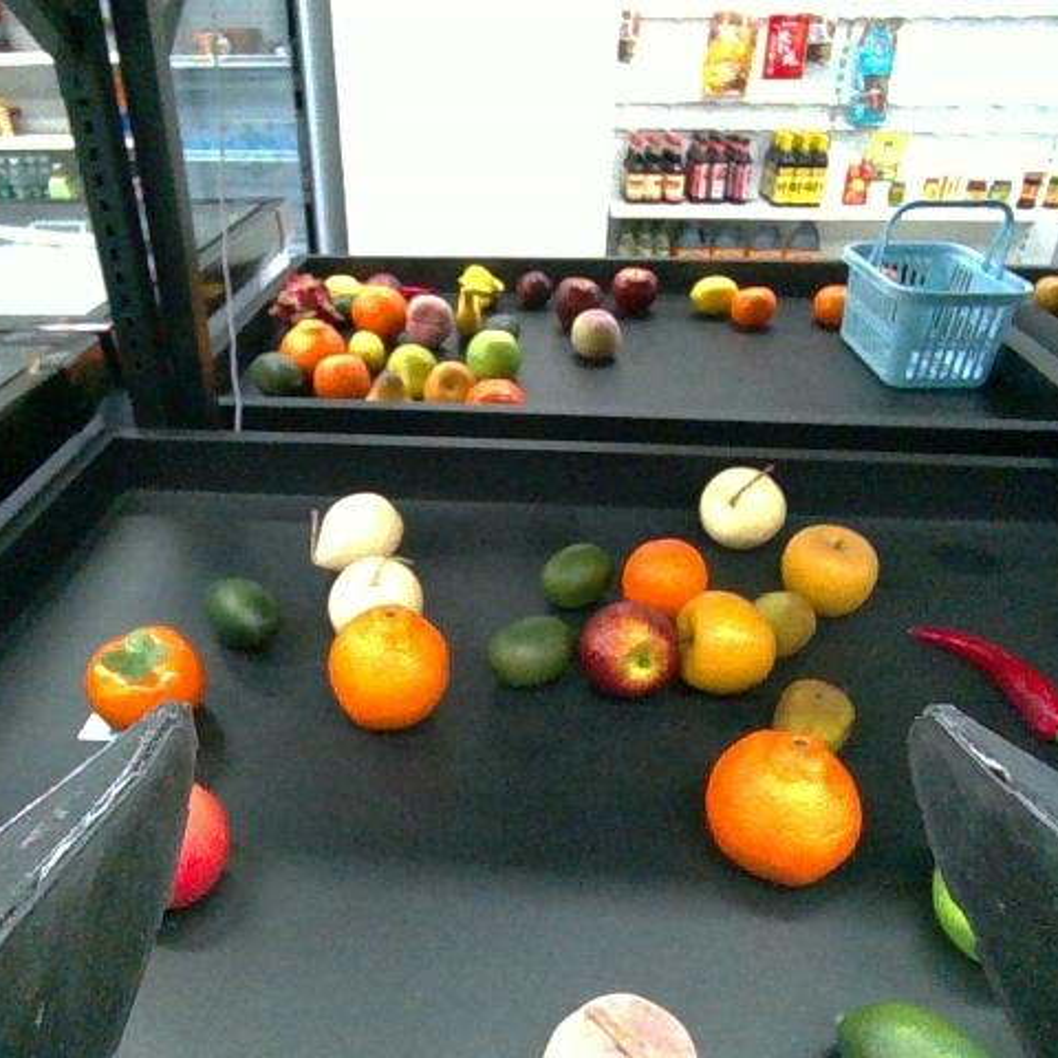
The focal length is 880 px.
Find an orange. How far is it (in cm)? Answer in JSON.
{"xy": [779, 799], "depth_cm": 54.8}
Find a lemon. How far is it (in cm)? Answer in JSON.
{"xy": [710, 296], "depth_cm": 159.1}
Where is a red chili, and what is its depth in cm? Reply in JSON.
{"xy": [1039, 699], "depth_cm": 69.8}
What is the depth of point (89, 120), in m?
0.852
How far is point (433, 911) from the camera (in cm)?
57.0
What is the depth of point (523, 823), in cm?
62.7
